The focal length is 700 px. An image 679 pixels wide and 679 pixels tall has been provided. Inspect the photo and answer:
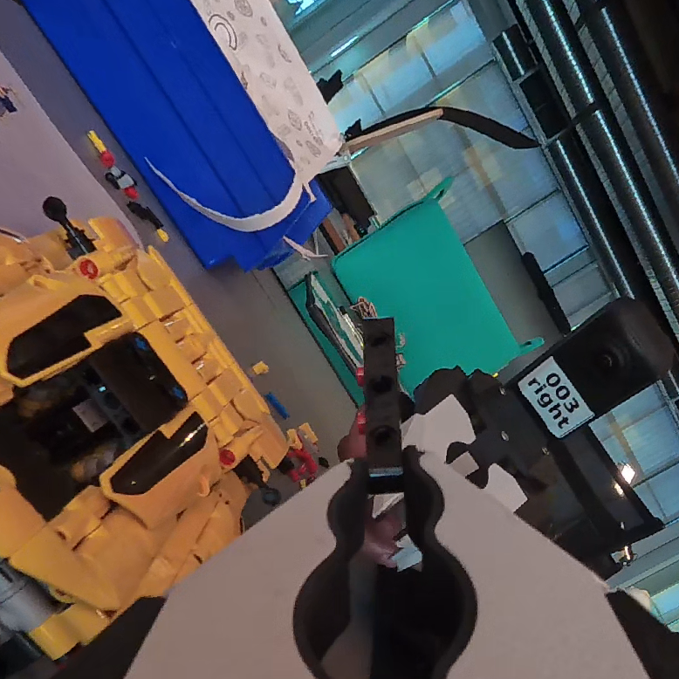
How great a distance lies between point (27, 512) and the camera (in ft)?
0.45

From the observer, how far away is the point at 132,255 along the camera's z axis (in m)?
0.24

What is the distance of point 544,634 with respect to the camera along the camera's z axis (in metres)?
0.08

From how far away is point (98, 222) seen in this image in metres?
0.30

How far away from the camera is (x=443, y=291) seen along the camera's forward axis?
1547 mm
